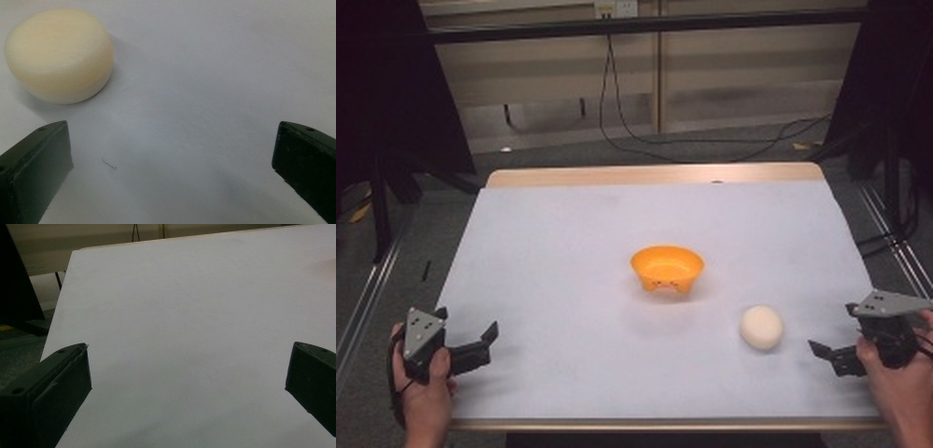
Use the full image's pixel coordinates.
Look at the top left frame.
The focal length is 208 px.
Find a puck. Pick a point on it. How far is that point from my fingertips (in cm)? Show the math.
Where the fingertips would meet: pixel (168, 126), depth ~ 11.2 cm
Puck: pixel (59, 53), depth ~ 12.1 cm
Ahead = object depth - fingertip depth = 12.1 - 11.2 = 0.9 cm
Right of the fingertips ~ -6.3 cm
Down from the fingertips ~ -4.2 cm
Total distance = sqrt(ahead**2 + right**2 + down**2) = sqrt(0.9**2 + (-6.3)**2 + (-4.2)**2) = 7.6 cm
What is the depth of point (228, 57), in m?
0.171
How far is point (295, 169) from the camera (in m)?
0.076
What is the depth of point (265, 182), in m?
0.124
